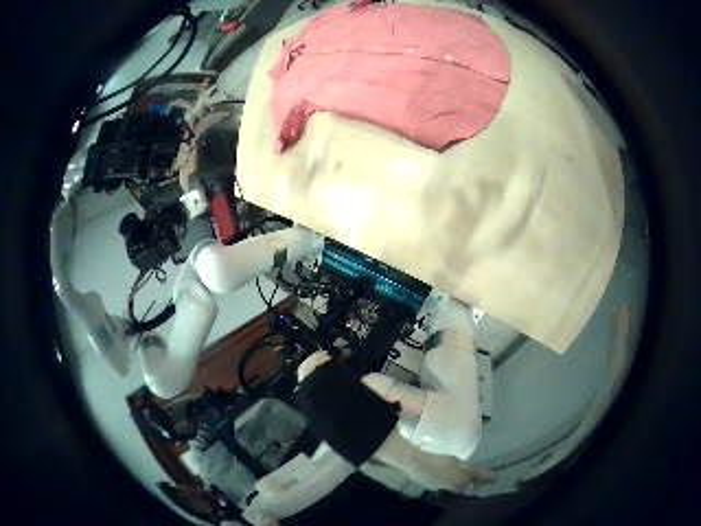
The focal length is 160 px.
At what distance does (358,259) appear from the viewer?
0.45m

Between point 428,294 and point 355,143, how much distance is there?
1.223ft

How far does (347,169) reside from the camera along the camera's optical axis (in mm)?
330

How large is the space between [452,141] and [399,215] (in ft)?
0.54

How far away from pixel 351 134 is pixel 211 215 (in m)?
1.88

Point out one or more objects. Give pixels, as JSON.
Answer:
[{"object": "table", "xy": [515, 220]}, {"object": "shirt", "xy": [406, 77]}]

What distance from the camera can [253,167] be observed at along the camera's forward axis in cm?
50.0

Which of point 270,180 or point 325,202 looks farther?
point 270,180

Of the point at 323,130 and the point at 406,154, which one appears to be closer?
the point at 406,154

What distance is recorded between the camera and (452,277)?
284 mm

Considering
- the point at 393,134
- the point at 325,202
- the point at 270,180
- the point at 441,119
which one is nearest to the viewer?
the point at 441,119

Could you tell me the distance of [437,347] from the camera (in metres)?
0.22

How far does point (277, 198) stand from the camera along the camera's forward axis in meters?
0.48

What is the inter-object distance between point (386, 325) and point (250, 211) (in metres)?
1.92

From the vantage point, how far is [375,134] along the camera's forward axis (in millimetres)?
272

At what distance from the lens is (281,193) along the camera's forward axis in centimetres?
46.1

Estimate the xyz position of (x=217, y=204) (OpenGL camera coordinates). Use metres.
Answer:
(-1.181, 0.502, -1.255)

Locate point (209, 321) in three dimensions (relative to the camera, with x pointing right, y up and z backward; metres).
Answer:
(-0.273, -0.125, -0.260)
